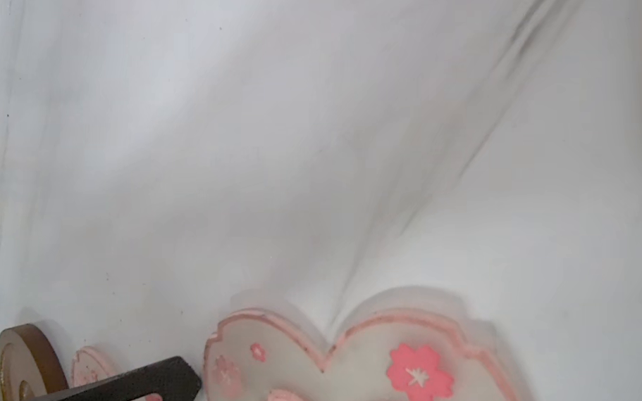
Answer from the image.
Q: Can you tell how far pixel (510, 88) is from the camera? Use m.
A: 0.098 m
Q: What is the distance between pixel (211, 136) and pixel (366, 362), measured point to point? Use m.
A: 0.090 m
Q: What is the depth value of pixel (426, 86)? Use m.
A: 0.111 m
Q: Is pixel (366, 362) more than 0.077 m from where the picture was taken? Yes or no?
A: Yes
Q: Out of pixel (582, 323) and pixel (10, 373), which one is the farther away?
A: Pixel (10, 373)
